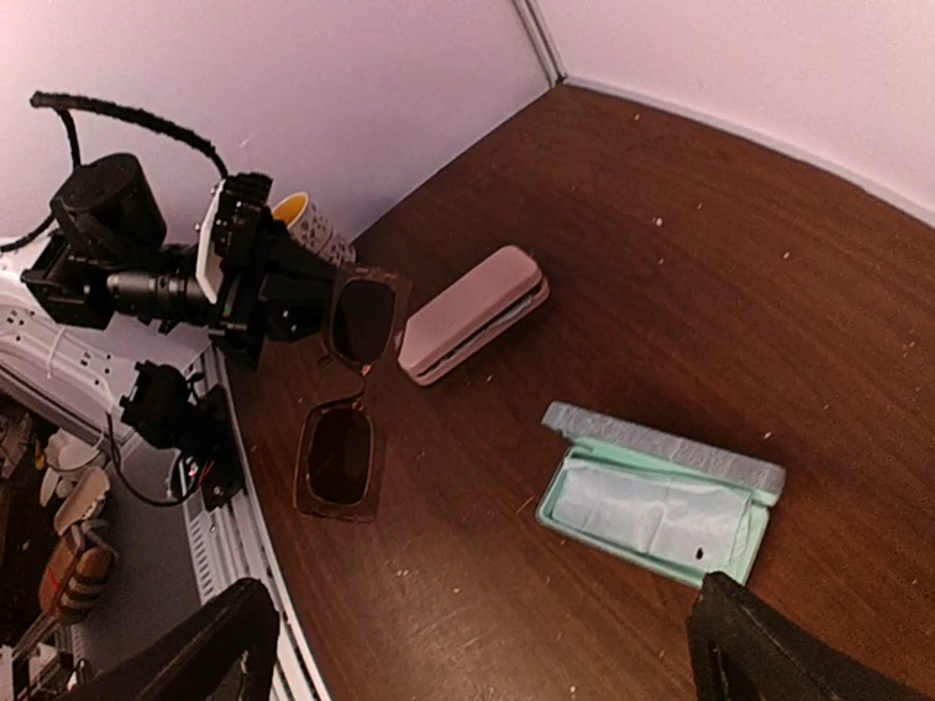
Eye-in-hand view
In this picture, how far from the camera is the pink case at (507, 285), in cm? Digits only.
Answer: 46.6
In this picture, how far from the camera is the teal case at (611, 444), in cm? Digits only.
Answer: 29.4
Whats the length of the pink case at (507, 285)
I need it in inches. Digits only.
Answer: 6.3
